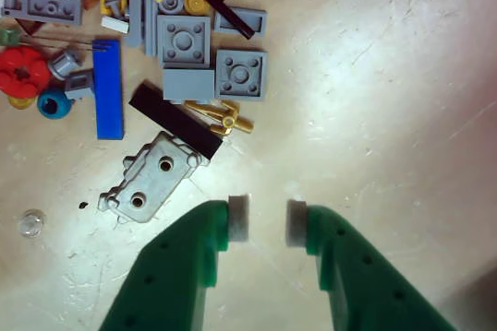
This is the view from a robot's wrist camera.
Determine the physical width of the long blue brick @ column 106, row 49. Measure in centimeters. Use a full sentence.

The long blue brick @ column 106, row 49 has a width of 1.3 centimeters.

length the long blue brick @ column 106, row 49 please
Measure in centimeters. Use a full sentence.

The actual length of the long blue brick @ column 106, row 49 is close to 5.0 centimeters.

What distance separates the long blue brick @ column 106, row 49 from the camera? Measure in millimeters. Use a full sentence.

Looking through the camera, the long blue brick @ column 106, row 49 is about 157 millimeters away.

